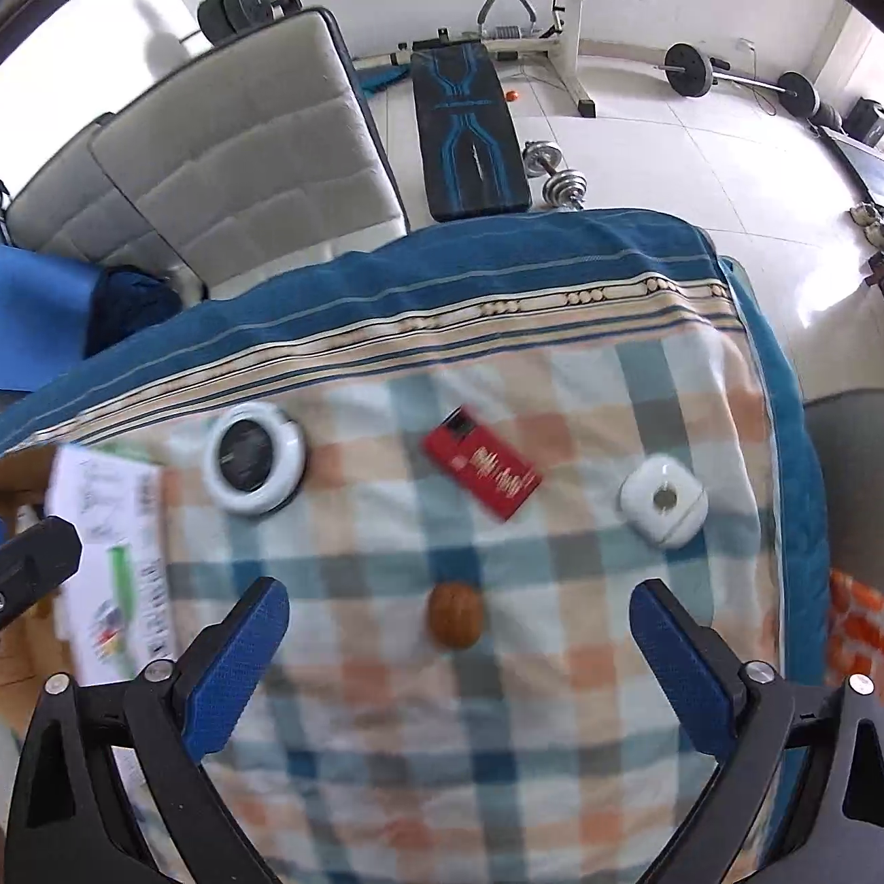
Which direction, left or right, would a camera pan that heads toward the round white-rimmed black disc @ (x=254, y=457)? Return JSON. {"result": "left"}
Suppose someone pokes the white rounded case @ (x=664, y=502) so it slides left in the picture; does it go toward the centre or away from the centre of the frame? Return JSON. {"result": "toward the centre"}
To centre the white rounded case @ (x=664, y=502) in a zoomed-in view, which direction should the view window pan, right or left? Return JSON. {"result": "right"}
